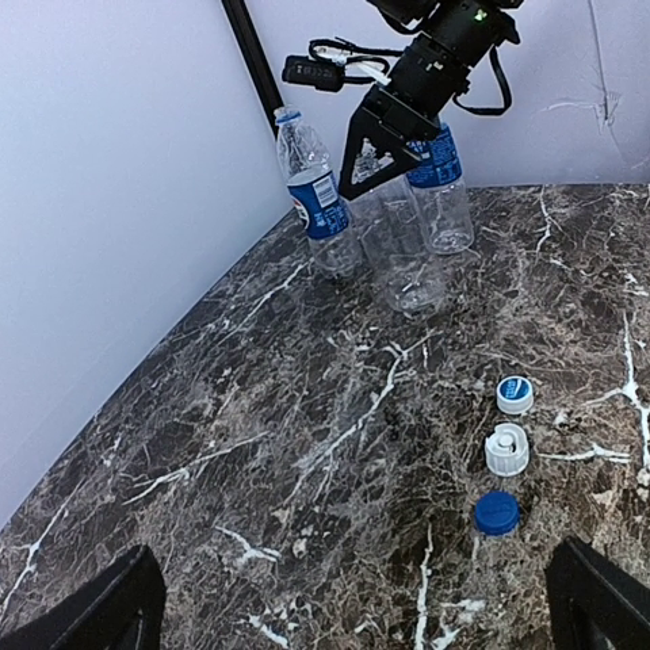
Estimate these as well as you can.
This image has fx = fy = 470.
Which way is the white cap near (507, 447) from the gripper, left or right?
right
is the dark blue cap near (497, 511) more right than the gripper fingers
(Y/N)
Y.
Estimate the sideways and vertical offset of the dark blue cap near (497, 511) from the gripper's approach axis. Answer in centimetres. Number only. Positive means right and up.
(9.8, -14.3)
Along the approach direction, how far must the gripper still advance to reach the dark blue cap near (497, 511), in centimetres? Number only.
14.8
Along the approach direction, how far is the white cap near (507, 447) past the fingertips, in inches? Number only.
7.3
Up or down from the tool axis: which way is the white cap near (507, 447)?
down
